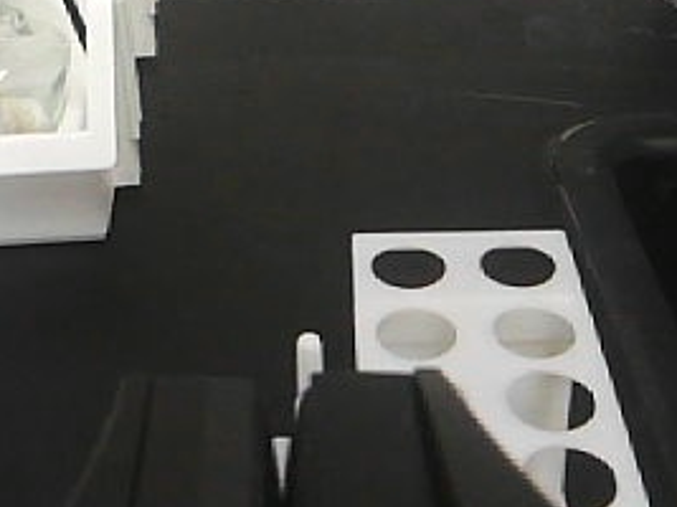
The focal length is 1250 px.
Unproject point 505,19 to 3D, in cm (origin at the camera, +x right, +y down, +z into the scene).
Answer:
(9.9, -13.8, 74.0)

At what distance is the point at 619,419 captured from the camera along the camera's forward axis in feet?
1.120

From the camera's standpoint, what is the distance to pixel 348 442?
0.344ft

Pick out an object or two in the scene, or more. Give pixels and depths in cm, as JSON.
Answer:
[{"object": "rack", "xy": [462, 295], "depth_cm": 38.4}]

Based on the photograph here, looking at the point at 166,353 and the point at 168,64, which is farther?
the point at 168,64

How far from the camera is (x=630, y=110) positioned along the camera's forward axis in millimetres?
652

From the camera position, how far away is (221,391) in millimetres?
110

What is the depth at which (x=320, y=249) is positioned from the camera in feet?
1.847

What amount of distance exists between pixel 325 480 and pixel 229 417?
0.011 meters

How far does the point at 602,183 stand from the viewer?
23.51 inches

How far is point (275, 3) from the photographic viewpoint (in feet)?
2.529

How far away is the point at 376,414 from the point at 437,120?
0.550m

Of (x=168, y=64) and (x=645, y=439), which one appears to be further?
(x=168, y=64)

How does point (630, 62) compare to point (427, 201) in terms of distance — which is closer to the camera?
point (427, 201)

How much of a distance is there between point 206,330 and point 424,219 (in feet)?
0.397

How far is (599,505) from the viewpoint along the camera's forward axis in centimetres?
33.2

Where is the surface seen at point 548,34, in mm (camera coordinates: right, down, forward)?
(121, -126, 723)

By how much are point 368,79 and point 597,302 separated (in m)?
0.213
